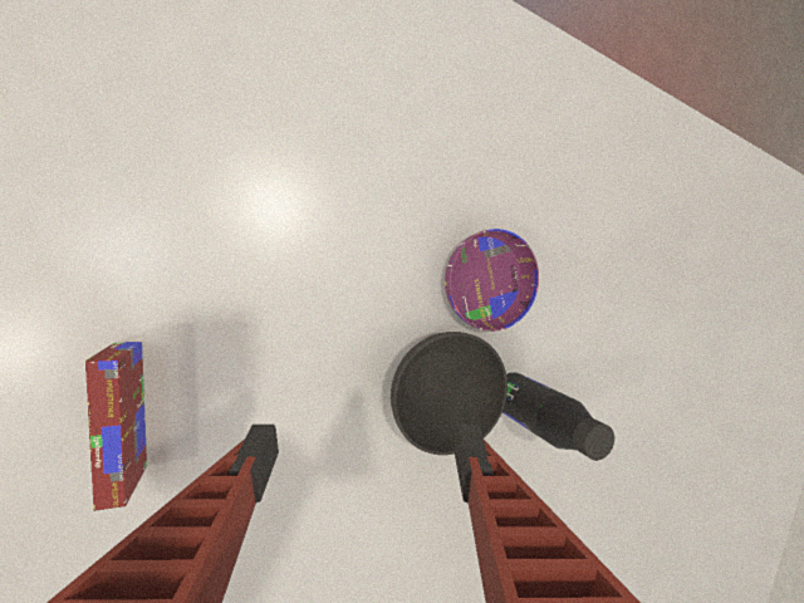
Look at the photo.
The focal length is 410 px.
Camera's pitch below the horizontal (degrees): 70
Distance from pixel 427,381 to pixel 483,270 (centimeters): 12.1
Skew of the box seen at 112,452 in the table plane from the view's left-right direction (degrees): 88
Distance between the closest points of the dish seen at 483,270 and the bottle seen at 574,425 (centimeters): 5.6
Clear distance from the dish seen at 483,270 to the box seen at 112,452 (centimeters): 25.4
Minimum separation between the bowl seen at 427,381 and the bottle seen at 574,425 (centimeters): 1.4
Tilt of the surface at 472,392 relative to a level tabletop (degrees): 44
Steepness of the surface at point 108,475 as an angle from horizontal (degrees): 0
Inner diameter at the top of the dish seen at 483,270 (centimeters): 9.4
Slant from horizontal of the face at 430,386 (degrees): 0
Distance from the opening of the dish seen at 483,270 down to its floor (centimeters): 2.1
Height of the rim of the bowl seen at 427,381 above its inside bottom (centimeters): 3.8
